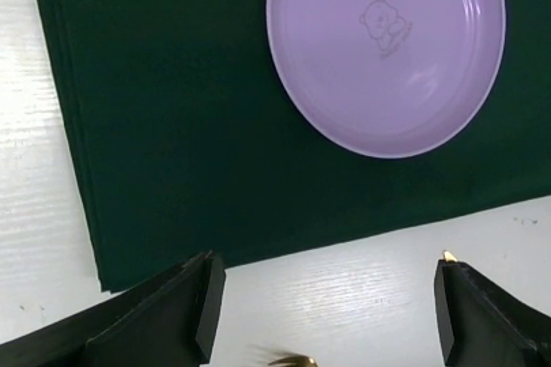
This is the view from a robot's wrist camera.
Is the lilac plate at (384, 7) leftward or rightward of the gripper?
Right for the lilac plate.
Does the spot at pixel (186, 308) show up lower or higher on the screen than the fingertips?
The spot at pixel (186, 308) is lower in the frame.
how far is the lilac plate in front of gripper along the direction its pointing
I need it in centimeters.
29.3 cm or so.
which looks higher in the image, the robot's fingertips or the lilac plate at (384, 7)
The lilac plate at (384, 7) is higher in the image.
